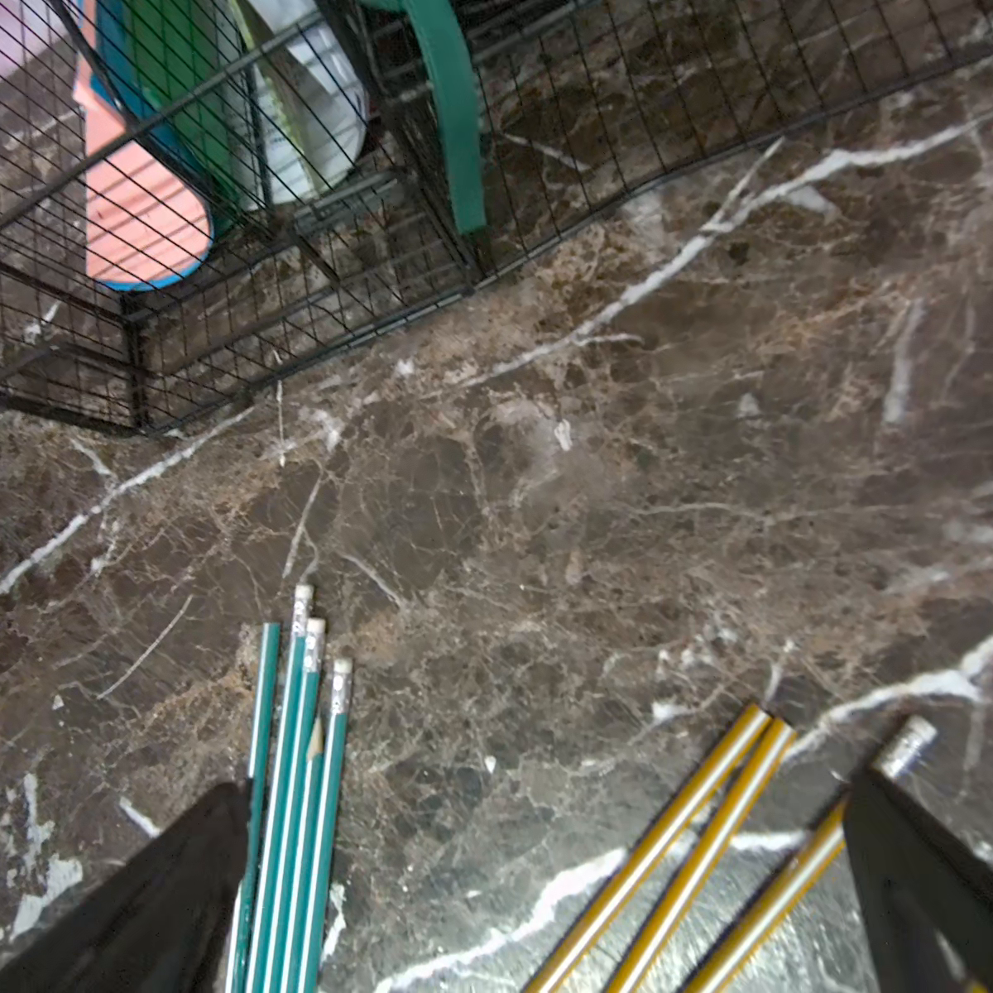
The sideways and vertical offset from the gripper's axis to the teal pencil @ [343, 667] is 0.076 m to the left and 0.071 m down.
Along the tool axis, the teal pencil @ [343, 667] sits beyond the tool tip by 0.112 m.
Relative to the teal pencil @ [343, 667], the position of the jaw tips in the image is lower.
